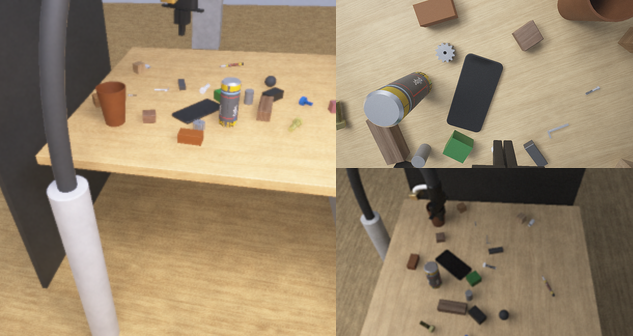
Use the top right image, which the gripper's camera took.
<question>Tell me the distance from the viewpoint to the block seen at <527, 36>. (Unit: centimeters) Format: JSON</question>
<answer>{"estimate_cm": 29.8}</answer>
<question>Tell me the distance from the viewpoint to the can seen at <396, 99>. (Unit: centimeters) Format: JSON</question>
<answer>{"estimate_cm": 21.6}</answer>
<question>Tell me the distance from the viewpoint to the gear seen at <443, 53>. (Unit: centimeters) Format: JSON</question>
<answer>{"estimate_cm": 31.1}</answer>
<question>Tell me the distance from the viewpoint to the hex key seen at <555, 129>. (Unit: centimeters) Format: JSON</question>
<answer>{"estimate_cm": 37.0}</answer>
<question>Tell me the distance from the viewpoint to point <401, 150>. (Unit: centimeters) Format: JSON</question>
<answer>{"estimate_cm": 35.8}</answer>
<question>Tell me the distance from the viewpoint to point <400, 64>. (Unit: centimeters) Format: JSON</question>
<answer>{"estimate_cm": 33.6}</answer>
